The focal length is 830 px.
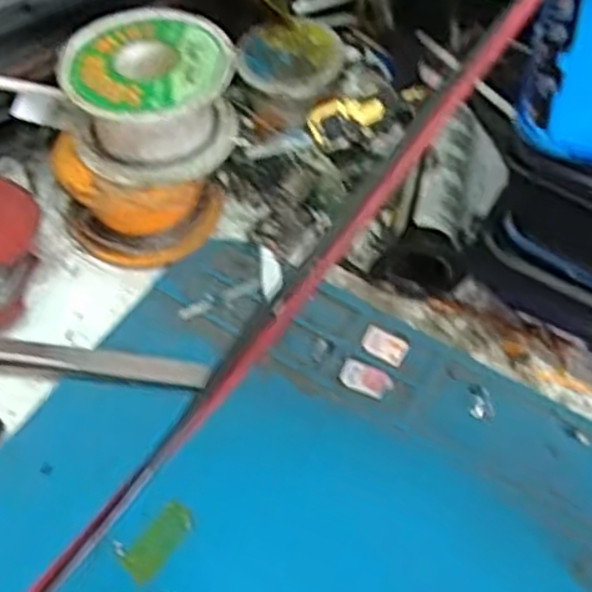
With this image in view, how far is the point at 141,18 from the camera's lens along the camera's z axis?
0.271 metres

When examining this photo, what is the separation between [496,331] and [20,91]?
0.594ft

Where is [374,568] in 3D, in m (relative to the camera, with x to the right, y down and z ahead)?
(0.021, 0.074, 0.225)

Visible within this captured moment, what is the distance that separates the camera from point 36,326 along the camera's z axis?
264 millimetres

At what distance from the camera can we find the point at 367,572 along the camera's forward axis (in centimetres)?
22.4

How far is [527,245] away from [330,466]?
0.272 feet

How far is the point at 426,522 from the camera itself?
9.14 inches

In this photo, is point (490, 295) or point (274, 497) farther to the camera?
point (490, 295)

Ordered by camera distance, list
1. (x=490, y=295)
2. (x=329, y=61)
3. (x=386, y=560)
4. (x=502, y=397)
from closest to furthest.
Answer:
(x=386, y=560)
(x=502, y=397)
(x=490, y=295)
(x=329, y=61)

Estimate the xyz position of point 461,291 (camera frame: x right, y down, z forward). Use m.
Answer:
(0.053, -0.001, 0.278)

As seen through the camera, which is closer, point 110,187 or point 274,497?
point 274,497

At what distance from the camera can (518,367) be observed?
260 mm

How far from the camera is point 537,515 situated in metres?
0.232

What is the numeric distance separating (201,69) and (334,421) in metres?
0.114

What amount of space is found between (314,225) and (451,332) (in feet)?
0.196

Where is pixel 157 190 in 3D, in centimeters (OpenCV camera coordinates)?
(-4.4, -3.3, 25.9)

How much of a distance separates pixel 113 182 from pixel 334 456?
10.9 centimetres

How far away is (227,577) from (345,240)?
9.7cm

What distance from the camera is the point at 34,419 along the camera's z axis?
243 mm

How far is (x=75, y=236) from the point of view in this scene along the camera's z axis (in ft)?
0.941

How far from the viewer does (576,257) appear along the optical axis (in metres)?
0.233

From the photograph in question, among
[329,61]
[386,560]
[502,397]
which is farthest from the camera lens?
[329,61]

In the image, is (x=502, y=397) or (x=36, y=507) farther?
(x=502, y=397)
